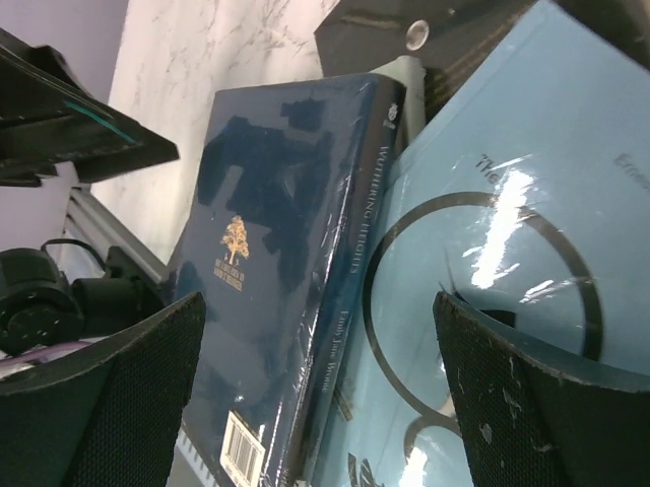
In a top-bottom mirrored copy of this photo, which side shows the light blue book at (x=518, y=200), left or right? right
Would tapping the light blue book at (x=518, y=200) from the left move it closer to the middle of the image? no
